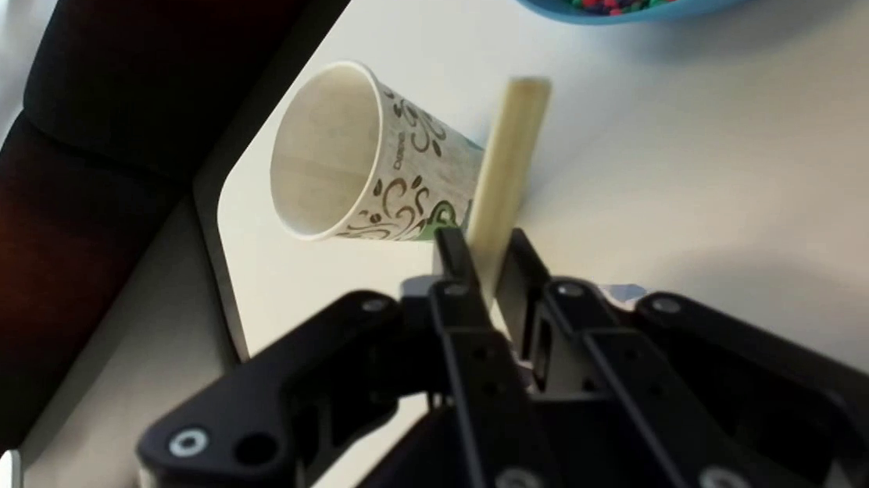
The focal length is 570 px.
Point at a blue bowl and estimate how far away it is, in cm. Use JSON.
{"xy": [717, 1], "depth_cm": 21.6}
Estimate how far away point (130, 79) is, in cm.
100.3
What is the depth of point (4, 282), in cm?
123.3
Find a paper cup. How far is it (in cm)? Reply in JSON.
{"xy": [388, 147], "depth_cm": 25.0}
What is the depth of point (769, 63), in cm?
24.6
